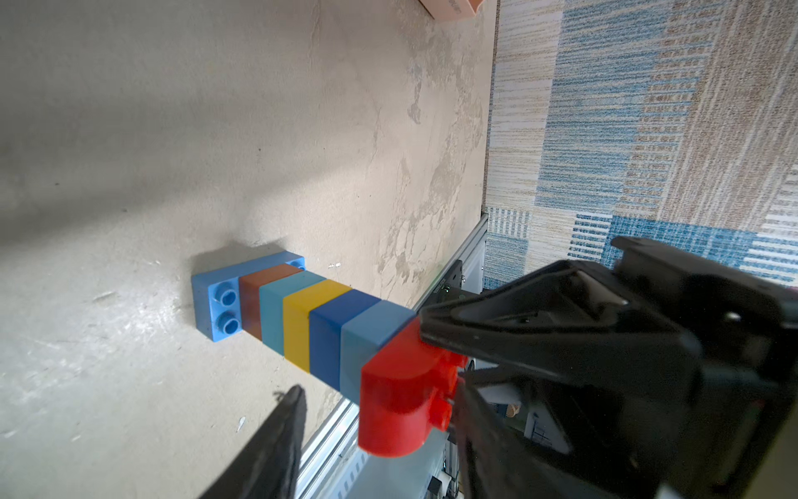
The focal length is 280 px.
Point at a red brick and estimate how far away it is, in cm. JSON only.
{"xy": [397, 401], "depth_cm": 9.5}
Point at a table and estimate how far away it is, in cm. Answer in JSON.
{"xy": [173, 129], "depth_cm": 13.2}
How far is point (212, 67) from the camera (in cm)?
14.1
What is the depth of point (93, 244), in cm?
11.6
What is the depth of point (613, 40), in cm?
47.3
